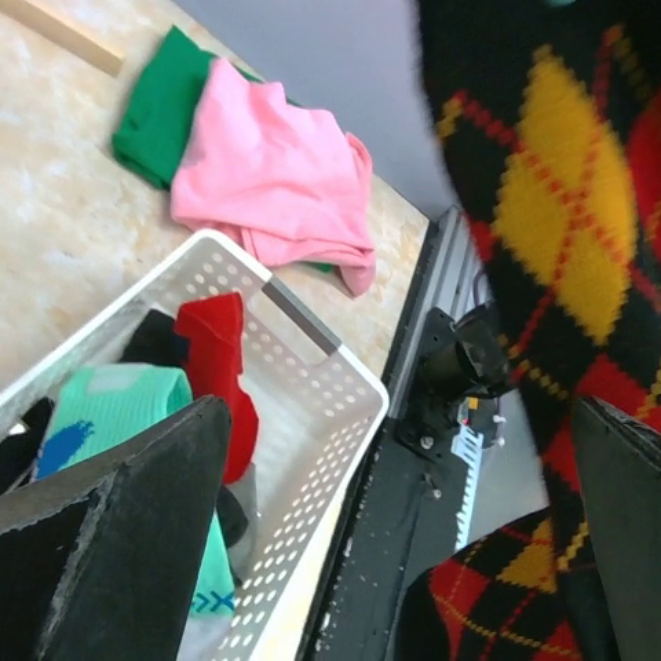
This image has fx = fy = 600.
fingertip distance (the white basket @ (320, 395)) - 38.9 cm
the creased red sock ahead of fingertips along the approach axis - 20.6 cm
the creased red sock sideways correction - Left: 13.7 cm
